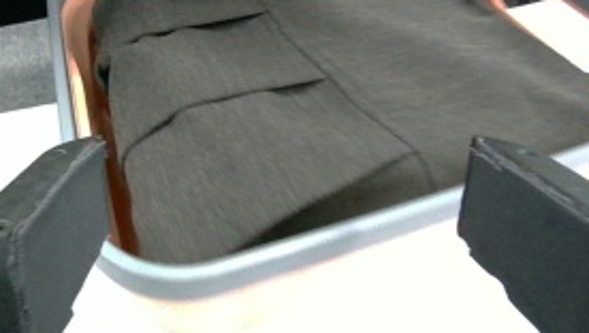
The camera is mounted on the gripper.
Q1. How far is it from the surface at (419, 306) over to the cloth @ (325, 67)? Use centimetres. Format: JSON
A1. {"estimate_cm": 11.9}

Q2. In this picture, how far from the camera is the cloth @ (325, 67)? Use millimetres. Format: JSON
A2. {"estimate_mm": 207}

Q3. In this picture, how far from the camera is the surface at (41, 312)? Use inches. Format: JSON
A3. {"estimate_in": 2.6}

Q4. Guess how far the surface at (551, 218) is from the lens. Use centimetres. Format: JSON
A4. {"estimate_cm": 8.0}

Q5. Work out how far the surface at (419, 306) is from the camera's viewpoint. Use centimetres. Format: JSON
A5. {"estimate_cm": 22.8}

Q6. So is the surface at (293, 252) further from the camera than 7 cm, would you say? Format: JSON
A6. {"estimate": true}

